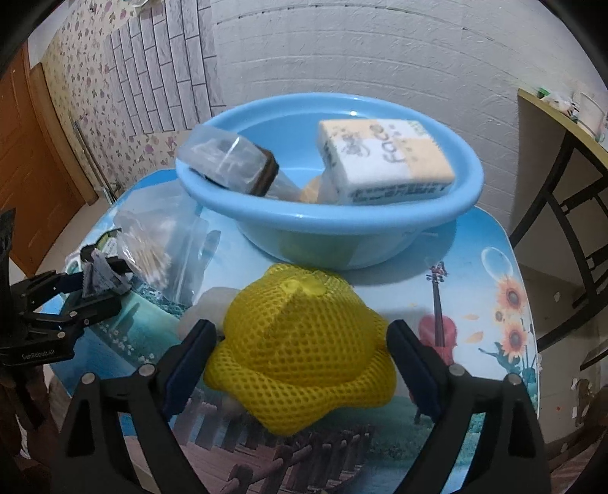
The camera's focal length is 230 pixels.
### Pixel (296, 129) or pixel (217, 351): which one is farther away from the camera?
pixel (296, 129)

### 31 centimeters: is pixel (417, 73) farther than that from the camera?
yes

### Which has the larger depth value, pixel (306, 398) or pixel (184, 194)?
pixel (184, 194)

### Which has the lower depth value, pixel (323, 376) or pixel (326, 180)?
pixel (323, 376)

